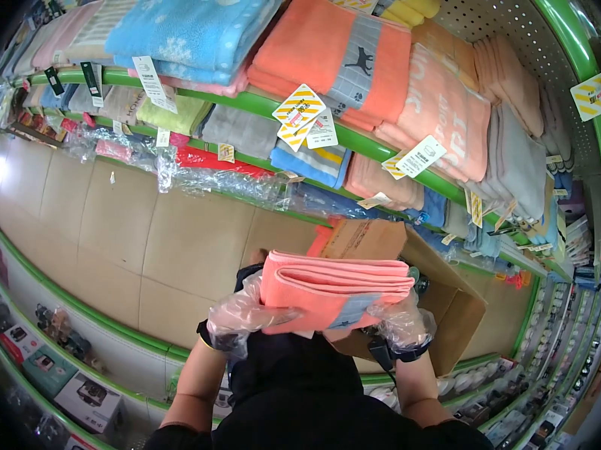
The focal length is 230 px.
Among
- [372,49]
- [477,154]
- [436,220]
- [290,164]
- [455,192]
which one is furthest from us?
[436,220]

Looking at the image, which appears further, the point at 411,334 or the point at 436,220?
the point at 436,220

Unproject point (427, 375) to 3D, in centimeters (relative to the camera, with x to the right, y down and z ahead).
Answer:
(21.7, 26.7, 29.8)

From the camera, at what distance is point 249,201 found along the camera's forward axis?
89.2 centimetres

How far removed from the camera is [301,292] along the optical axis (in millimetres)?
242

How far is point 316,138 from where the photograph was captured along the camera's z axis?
0.278 meters

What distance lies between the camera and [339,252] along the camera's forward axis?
0.744 metres

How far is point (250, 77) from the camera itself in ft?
0.793

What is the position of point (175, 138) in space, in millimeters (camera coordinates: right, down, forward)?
(-337, -228, 522)

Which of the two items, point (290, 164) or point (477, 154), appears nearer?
point (477, 154)

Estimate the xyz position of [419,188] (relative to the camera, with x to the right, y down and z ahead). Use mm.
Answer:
(299, -93, 528)

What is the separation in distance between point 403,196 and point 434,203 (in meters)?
0.232

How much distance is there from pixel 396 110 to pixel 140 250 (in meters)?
1.411

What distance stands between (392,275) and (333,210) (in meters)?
0.654

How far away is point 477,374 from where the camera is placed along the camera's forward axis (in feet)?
4.915

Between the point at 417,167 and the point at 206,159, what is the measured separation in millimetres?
684

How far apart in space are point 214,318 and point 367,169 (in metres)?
0.427

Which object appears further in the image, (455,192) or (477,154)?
(455,192)

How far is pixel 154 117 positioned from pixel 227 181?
0.392 metres

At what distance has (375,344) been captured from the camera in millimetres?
348

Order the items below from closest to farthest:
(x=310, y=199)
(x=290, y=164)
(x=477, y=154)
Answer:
(x=477, y=154) < (x=290, y=164) < (x=310, y=199)

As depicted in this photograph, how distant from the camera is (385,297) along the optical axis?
0.258 meters

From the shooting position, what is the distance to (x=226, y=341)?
0.281 meters
